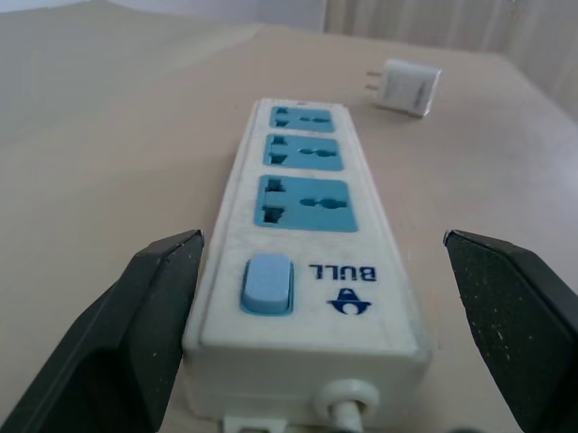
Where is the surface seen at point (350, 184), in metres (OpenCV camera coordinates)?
(0.023, -0.012, 0.141)

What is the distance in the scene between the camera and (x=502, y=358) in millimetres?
75

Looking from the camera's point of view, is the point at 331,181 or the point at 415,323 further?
the point at 331,181

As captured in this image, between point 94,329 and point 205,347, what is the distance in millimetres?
25

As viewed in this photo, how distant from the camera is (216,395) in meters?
0.088

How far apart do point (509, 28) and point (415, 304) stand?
1.221 m

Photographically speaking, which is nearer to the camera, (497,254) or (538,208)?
(497,254)

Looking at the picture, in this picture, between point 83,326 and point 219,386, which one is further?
point 219,386

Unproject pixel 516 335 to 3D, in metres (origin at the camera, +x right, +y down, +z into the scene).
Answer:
(0.044, 0.023, 0.071)

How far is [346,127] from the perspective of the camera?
189 millimetres

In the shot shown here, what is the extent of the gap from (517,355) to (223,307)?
61 mm

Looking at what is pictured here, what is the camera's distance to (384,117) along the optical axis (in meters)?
0.300

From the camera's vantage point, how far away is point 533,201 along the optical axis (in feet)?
0.685

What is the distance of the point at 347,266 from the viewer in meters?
0.100

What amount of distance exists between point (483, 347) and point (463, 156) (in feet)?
0.655

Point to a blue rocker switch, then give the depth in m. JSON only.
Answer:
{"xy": [266, 285], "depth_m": 0.088}

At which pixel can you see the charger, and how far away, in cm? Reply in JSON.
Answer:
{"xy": [407, 86], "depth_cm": 29.5}

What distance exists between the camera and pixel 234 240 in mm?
106

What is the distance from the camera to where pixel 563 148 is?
0.279 m
